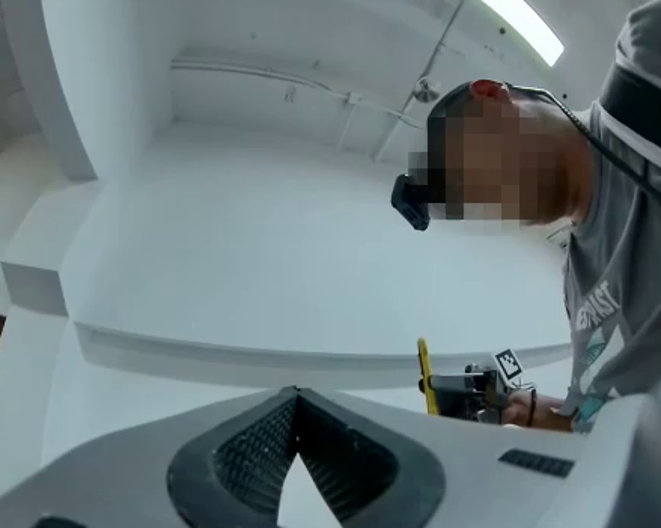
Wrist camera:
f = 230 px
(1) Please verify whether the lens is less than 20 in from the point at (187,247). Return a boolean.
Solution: False
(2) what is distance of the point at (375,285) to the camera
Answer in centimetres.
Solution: 120 cm.
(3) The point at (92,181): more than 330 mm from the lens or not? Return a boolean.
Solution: True
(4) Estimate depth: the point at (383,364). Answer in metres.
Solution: 1.13 m.
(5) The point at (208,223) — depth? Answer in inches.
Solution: 40 in.
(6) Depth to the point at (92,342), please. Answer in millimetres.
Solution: 651 mm.
